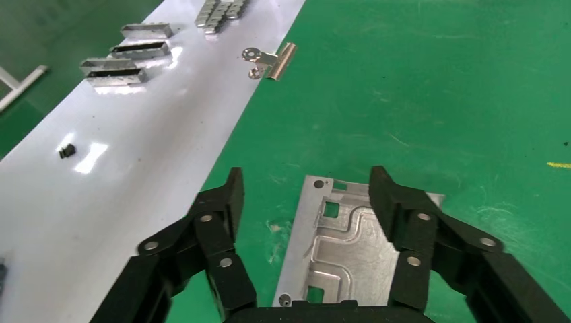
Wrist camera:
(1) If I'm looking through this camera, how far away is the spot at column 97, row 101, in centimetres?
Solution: 57.6 centimetres
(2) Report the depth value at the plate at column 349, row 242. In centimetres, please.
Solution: 23.6 centimetres
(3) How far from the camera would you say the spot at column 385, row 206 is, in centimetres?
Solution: 13.9 centimetres
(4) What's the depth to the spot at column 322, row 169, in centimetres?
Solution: 27.9 centimetres
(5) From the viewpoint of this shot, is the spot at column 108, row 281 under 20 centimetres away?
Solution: no
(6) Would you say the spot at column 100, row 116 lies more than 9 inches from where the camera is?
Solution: yes
